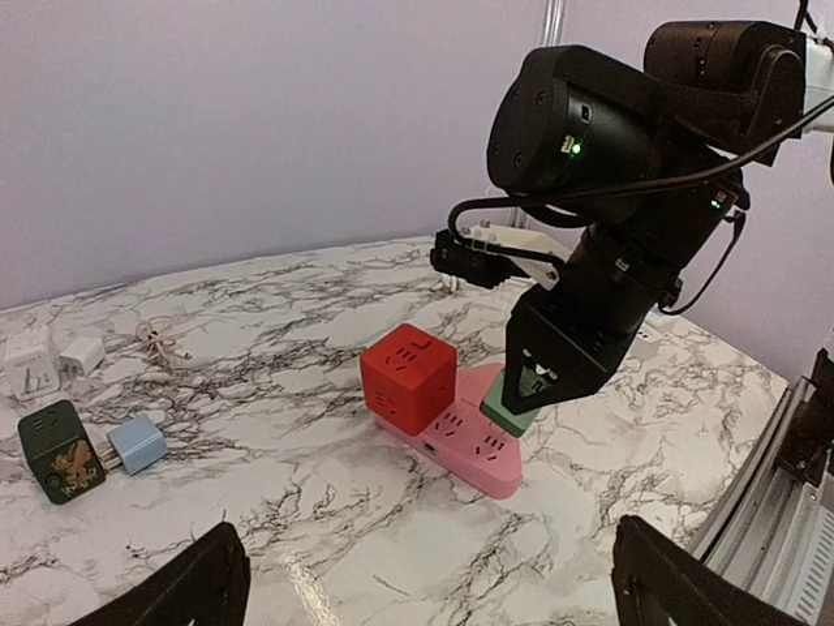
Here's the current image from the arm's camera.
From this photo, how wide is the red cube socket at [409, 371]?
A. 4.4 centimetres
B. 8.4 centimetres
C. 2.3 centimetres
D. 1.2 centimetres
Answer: B
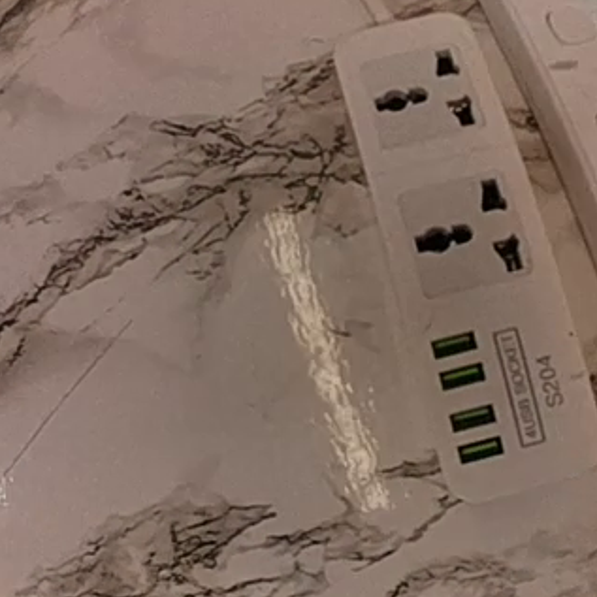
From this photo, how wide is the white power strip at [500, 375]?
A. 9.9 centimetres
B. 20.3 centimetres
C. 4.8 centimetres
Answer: C
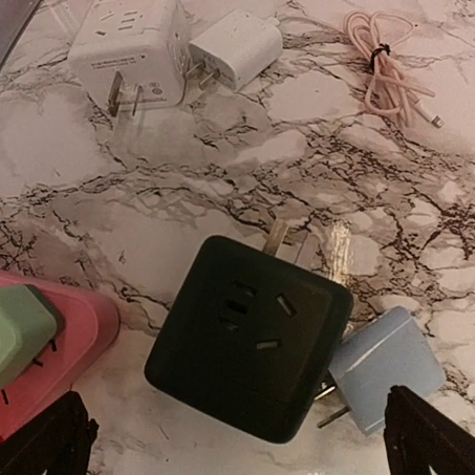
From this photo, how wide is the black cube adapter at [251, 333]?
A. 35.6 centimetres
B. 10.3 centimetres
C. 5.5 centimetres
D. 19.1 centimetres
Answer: C
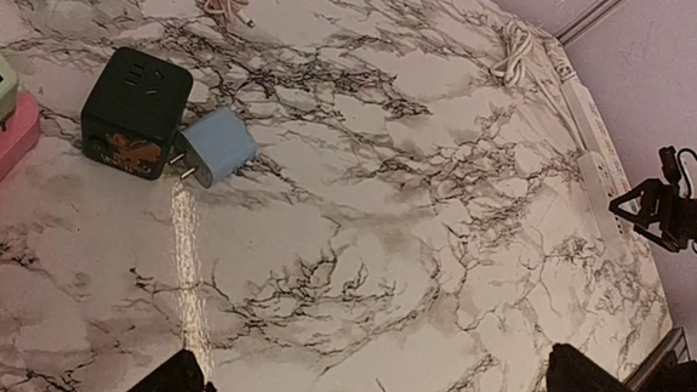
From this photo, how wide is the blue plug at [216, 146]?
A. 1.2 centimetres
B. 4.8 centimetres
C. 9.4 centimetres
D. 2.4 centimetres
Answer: B
